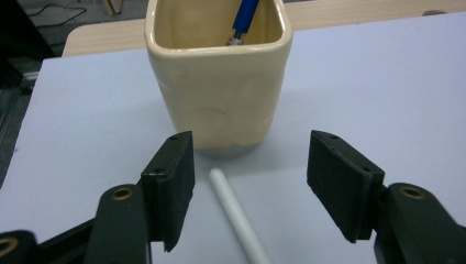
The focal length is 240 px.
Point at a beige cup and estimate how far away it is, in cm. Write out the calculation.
Pixel: (220, 80)
Edges: (155, 74), (283, 74)
Span in the image = 283 - 155 = 128 px
Physical span: about 7.5 cm
Depth = focal length * physical span / span in the image = 240 * 7.5 / 128 = 14.1 cm
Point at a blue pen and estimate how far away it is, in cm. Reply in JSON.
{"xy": [242, 23], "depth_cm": 16.6}
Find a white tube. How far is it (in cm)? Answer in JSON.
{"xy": [245, 232], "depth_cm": 17.4}
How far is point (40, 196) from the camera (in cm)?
19.5
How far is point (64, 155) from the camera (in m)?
0.215
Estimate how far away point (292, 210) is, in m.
0.192
